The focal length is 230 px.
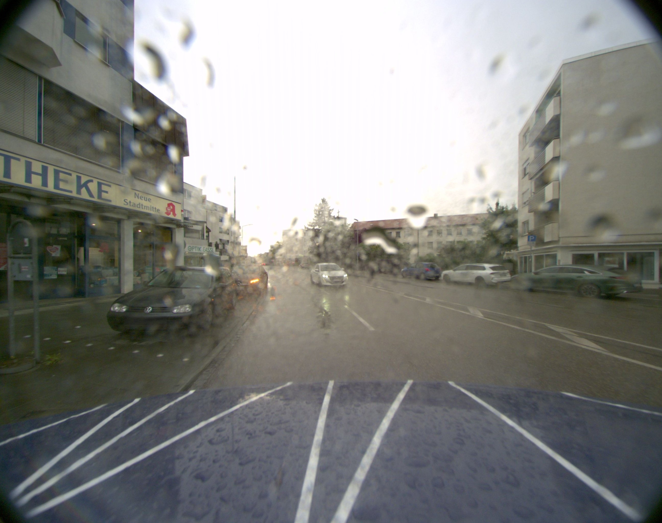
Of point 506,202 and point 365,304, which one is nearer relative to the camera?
point 365,304

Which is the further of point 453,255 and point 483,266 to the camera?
point 453,255

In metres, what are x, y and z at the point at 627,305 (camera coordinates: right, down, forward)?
(10.55, 1.48, 8.30)

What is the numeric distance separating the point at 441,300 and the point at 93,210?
43.0ft

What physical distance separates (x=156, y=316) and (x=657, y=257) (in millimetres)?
28498

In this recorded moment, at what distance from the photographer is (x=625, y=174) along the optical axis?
13.8 meters

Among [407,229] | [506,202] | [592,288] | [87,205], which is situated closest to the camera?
[87,205]

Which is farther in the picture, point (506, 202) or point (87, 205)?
point (506, 202)

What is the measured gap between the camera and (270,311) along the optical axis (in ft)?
26.5

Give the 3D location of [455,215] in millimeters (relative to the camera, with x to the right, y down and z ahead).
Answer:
(27168, -10598, 51281)

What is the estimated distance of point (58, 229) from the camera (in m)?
11.2

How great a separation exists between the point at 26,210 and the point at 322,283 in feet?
37.5

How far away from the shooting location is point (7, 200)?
641 centimetres

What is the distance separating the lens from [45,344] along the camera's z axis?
14.7 feet

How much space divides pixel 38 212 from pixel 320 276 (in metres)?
11.2

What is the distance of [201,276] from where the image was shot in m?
6.10

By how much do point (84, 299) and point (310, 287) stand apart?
32.5ft

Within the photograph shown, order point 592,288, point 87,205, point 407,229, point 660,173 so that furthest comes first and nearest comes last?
point 407,229 → point 660,173 → point 592,288 → point 87,205

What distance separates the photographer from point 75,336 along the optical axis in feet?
16.4

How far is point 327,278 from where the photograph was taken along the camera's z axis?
1349 centimetres

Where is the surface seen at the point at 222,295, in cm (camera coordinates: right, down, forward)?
(-302, 87, 637)

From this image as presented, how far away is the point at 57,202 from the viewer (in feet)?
23.1

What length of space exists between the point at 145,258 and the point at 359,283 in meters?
11.9
